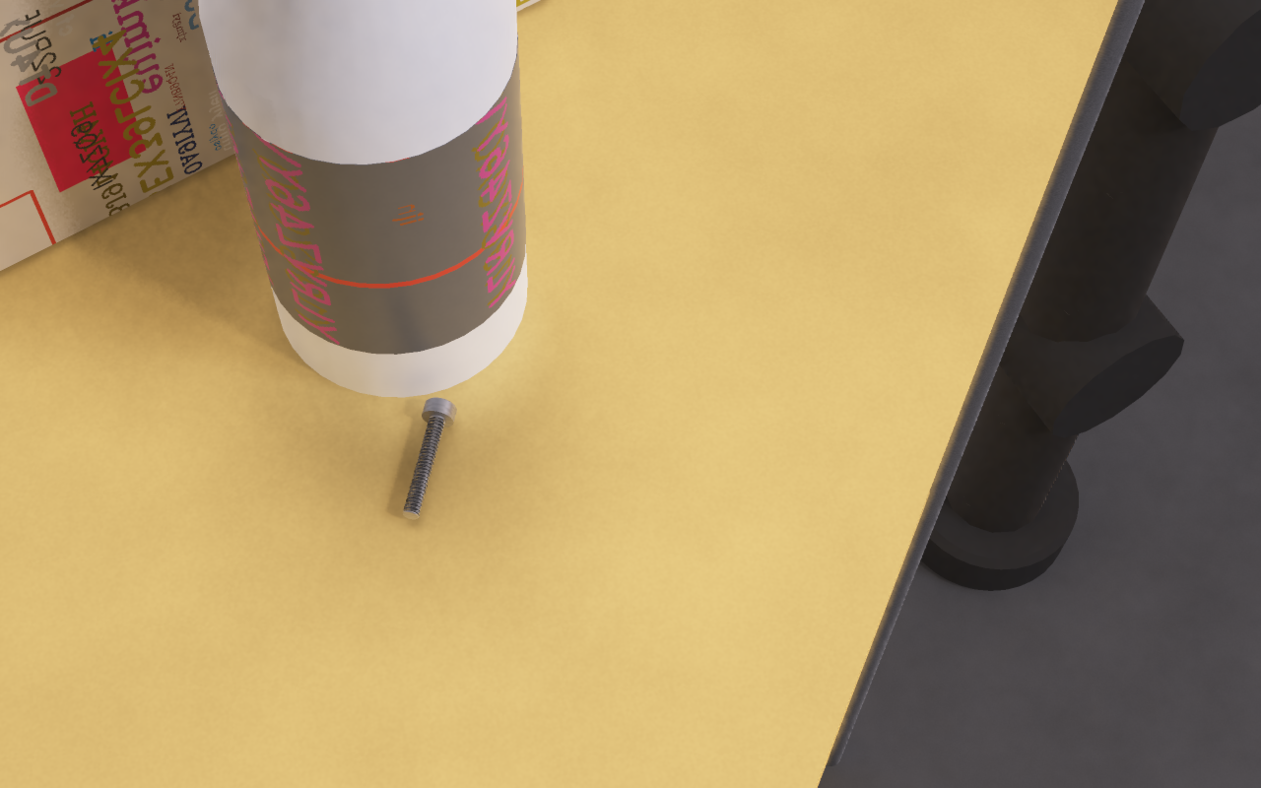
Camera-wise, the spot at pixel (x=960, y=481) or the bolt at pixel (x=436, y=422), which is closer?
the bolt at pixel (x=436, y=422)
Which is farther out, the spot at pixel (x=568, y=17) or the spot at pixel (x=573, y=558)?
the spot at pixel (x=568, y=17)
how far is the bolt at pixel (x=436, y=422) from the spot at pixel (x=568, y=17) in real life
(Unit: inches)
3.9 inches
